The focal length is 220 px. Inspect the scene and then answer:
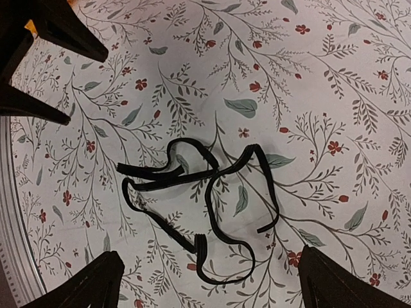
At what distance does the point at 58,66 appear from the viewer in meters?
0.297

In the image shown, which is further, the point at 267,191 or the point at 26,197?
the point at 26,197

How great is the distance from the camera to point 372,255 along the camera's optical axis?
5.82 inches

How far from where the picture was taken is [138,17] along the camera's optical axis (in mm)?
274

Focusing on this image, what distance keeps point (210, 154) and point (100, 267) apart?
14.2 centimetres

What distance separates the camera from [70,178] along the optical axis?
237mm

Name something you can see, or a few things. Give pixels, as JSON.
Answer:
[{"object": "cables", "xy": [213, 172]}]

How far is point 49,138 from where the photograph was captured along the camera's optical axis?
0.864 ft

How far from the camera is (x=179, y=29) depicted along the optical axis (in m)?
0.247

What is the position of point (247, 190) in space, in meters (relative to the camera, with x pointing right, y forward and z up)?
(0.036, 0.189, -0.033)

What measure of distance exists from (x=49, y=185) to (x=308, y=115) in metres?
0.327

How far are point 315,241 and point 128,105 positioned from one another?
0.786 feet

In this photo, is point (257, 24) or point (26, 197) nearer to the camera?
point (257, 24)

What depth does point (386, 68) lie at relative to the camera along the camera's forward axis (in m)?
0.178

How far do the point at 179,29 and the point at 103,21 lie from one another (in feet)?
0.531

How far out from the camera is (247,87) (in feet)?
0.688

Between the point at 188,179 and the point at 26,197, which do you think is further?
the point at 26,197

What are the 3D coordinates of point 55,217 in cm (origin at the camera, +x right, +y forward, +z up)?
(-19.8, 23.2, -8.5)
